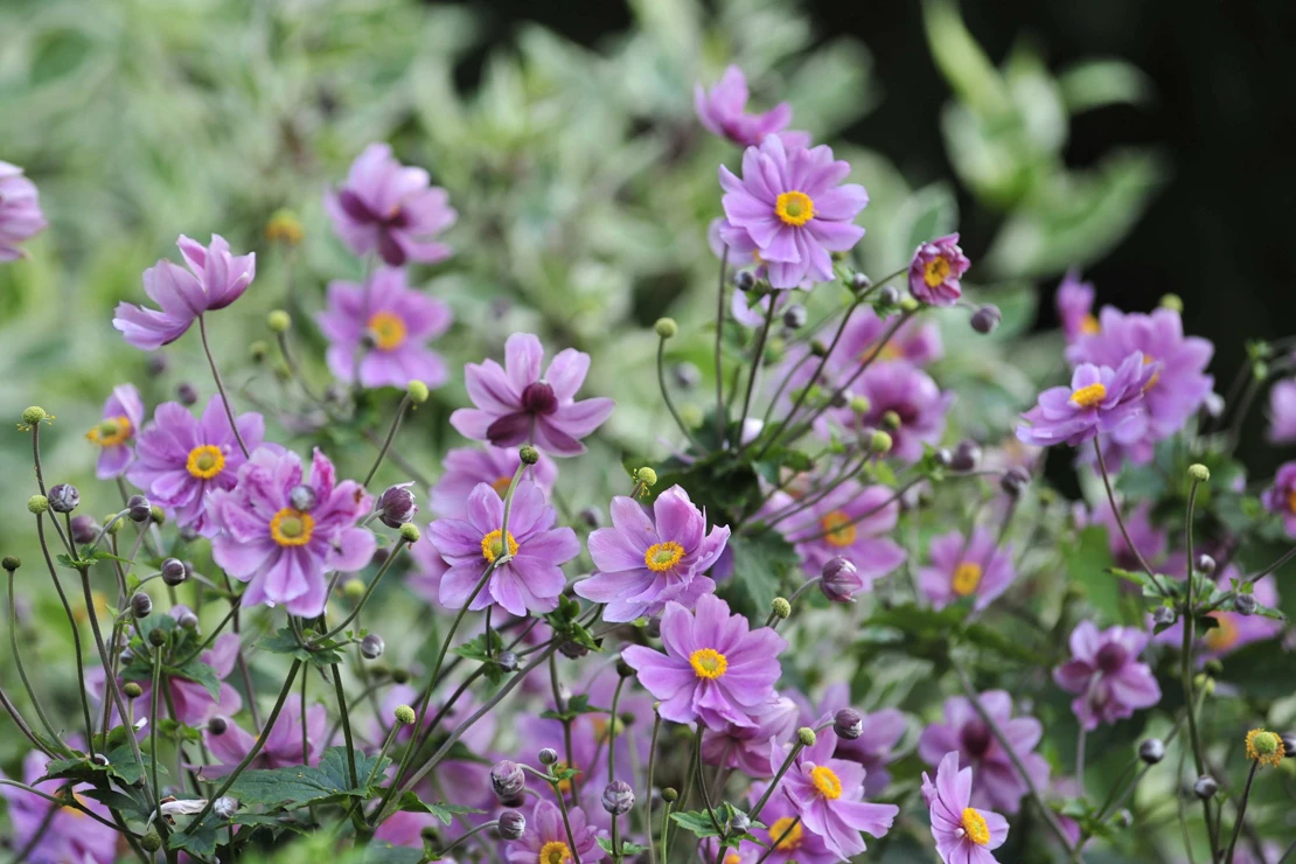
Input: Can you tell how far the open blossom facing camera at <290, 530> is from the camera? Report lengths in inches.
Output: ~26.4 inches
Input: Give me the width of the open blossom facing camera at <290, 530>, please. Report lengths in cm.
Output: ~5.8 centimetres
